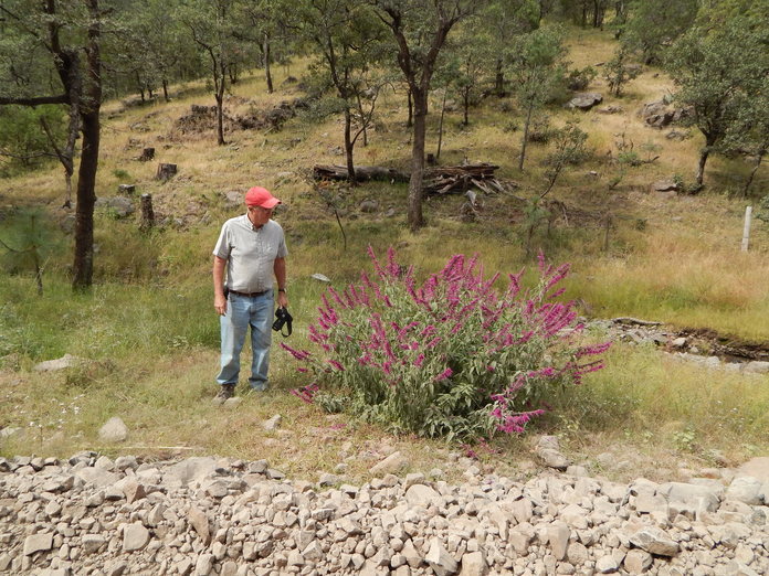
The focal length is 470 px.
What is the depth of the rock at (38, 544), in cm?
260.9
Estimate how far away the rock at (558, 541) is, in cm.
251.8
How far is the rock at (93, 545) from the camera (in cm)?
262.1
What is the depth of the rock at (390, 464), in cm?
341.6
